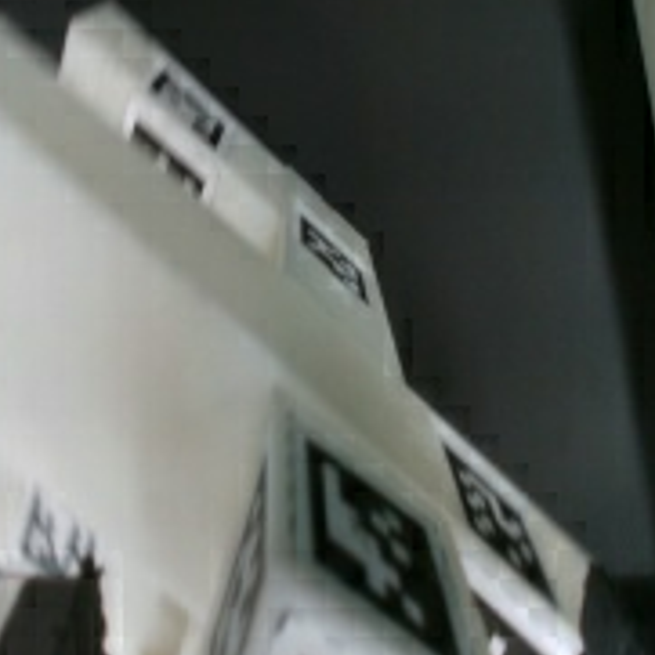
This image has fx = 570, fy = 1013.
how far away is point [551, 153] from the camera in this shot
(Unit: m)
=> 0.188 metres, roughly.
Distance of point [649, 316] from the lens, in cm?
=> Depth: 20.1 centimetres.
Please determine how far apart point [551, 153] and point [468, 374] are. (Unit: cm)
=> Approximately 4.9 centimetres.
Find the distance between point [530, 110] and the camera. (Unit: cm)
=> Approximately 18.5 centimetres.
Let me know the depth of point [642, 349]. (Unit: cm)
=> Looks like 20.3 centimetres.
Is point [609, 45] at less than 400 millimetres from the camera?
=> Yes
